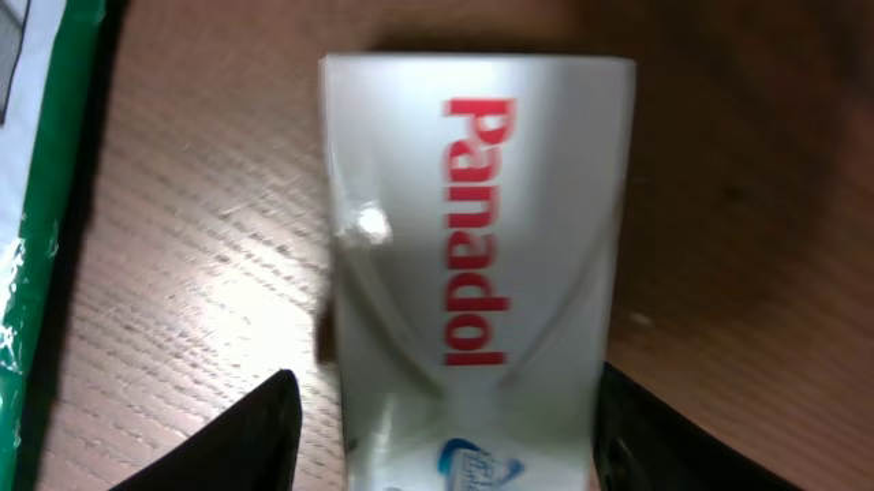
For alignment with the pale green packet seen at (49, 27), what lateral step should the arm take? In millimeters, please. left 68
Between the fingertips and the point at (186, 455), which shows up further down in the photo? the point at (186, 455)
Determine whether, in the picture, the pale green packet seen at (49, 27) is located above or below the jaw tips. above
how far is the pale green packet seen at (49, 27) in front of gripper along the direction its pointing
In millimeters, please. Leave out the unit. 15
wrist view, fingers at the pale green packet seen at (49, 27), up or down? up
